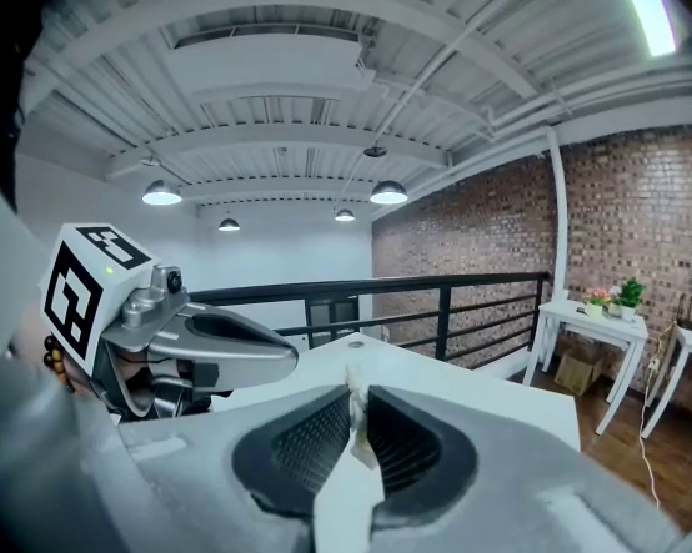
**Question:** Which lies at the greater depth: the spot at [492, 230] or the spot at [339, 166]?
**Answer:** spot at [339, 166]

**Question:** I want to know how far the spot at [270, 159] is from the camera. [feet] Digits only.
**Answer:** 10.9

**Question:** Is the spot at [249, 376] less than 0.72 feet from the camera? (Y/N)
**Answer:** Y

